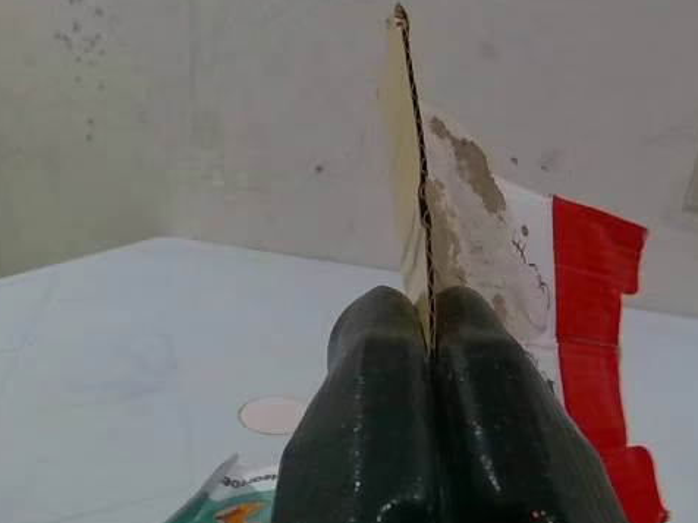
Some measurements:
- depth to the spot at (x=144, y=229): 91 centimeters
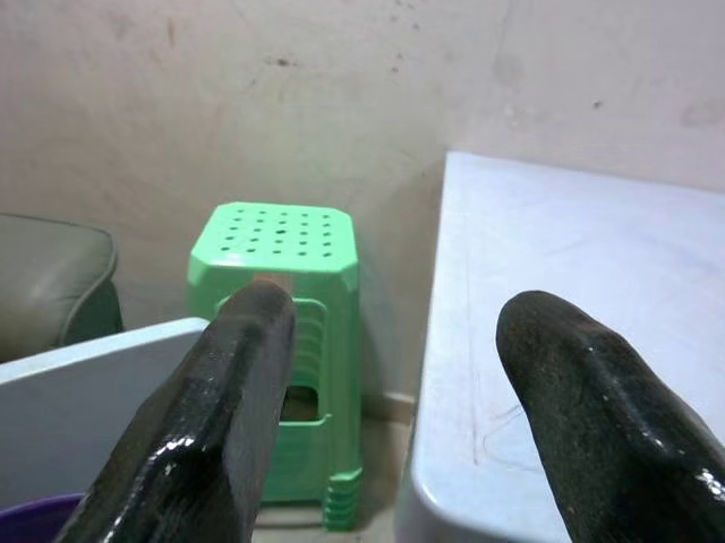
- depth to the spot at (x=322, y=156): 94 centimeters
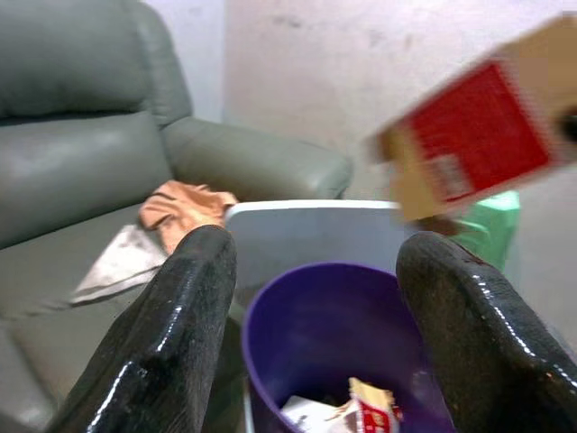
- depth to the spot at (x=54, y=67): 84 centimeters
